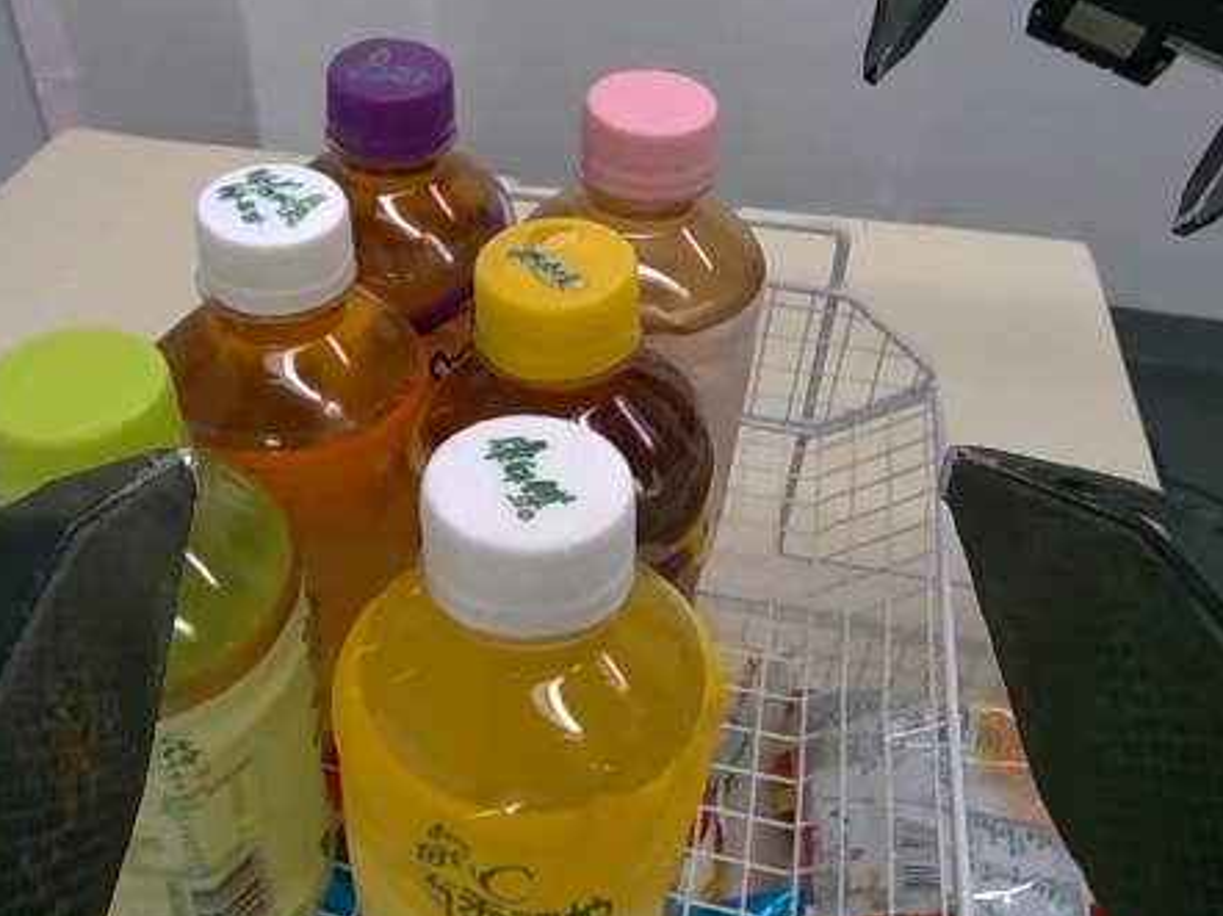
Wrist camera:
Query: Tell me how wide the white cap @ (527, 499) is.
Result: 29 millimetres
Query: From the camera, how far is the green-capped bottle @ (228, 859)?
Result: 217 millimetres
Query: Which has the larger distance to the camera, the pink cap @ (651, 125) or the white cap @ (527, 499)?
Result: The pink cap
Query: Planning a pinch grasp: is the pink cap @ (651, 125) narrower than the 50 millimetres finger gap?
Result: Yes
